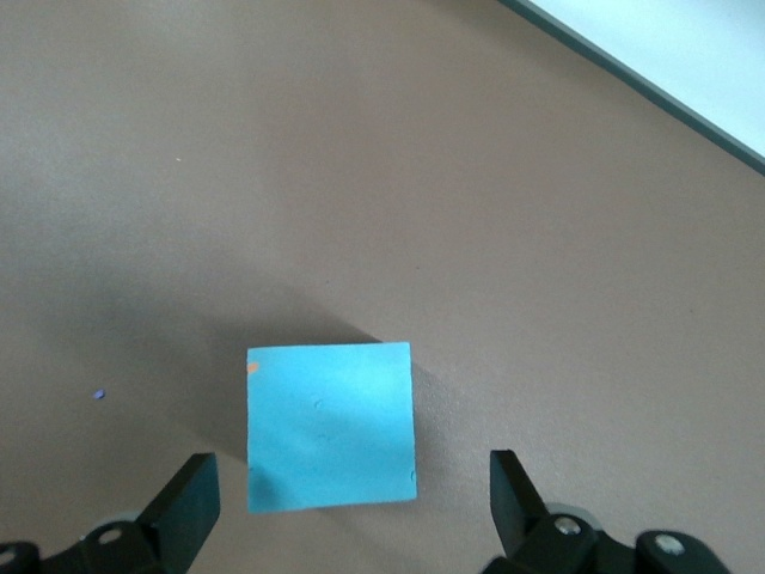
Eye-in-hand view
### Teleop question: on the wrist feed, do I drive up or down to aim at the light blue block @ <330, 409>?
Up.

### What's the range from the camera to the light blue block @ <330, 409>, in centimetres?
About 17.2 centimeters.

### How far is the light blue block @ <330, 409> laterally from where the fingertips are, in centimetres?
Left 0.9 centimeters.

